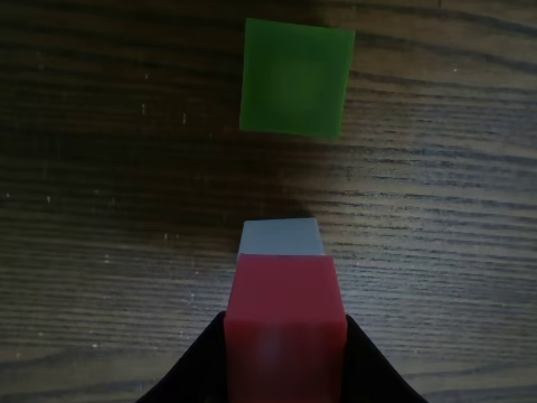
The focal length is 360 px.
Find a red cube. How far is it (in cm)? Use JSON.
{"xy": [284, 293], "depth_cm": 8.5}
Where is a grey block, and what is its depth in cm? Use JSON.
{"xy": [281, 236], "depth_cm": 11.7}
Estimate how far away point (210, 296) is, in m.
0.14
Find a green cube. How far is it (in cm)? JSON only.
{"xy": [295, 76], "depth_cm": 8.8}
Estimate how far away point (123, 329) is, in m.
0.14
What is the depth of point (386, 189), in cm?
12.6
